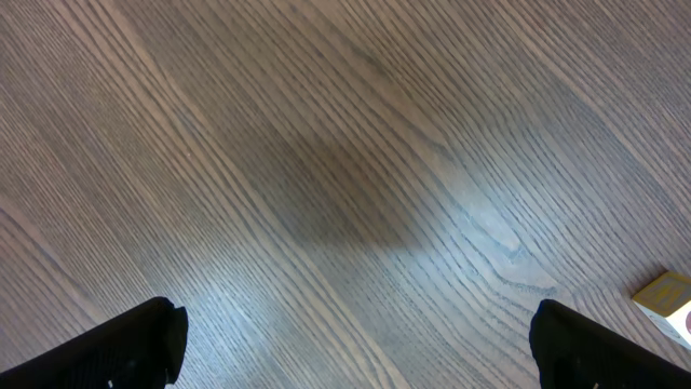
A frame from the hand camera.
The distance separating the wooden cube from the fingertips is two hundred twenty-six millimetres.
